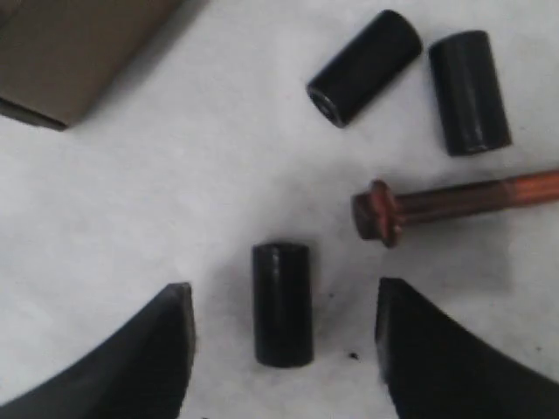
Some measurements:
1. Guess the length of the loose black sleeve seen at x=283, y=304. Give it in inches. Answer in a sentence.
Measured along its longest side, the loose black sleeve seen at x=283, y=304 is about 1.5 inches.
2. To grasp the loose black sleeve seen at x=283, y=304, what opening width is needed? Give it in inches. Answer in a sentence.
The width across the loose black sleeve seen at x=283, y=304 works out to 0.7 inches.
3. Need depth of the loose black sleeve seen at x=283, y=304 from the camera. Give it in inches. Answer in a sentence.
In camera coordinates, the loose black sleeve seen at x=283, y=304 has a depth of 5.1 inches.
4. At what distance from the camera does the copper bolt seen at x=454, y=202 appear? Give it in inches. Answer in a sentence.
As far as I can tell, the copper bolt seen at x=454, y=202 is 5.4 inches from the camera.
